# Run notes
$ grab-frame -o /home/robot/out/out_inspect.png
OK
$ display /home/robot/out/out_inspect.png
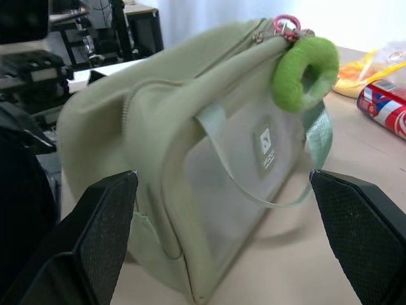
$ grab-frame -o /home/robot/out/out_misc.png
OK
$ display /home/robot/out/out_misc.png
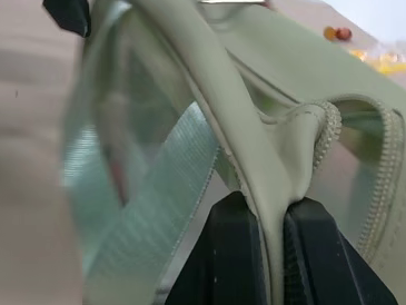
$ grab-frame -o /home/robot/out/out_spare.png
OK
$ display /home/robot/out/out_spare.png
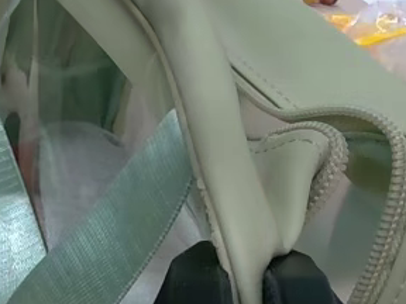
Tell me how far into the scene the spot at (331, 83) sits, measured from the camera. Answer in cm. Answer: Somewhere near 12.3 cm.
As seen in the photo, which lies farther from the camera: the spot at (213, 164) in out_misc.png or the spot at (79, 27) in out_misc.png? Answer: The more distant is the spot at (79, 27) in out_misc.png.
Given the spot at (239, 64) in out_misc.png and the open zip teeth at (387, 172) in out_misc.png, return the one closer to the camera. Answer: The open zip teeth at (387, 172) in out_misc.png sits closer.
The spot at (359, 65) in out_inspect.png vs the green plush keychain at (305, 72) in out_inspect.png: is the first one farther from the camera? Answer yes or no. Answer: Yes.
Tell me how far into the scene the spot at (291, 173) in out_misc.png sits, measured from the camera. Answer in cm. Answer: Approximately 8.9 cm.
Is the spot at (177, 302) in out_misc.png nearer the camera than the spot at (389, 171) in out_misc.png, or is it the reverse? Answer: The spot at (177, 302) in out_misc.png is in front.
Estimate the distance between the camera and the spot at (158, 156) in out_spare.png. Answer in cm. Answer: 10.8 cm.
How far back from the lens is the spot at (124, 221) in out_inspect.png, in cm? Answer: It's 8.6 cm away.
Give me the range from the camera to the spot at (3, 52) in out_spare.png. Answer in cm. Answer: Close to 19.8 cm.
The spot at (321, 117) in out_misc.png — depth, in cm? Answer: About 9.7 cm.
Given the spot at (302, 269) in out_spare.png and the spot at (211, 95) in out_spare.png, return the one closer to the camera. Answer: Going with the spot at (302, 269) in out_spare.png.
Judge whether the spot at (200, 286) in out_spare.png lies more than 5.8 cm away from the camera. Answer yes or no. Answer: Yes.
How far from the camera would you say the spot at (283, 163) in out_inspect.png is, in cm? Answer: Estimated at 25.3 cm.
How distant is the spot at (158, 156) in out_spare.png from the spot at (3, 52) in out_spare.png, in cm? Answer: roughly 11.5 cm
